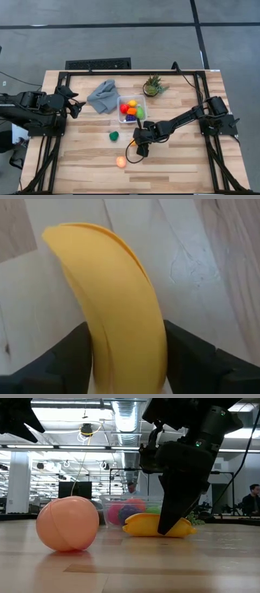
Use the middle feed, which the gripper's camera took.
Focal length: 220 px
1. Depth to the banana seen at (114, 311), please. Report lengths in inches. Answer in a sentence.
The depth is 3.4 in.
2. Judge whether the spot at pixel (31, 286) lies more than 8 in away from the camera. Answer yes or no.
no
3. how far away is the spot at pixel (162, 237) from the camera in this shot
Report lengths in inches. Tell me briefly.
Roughly 4.5 in.
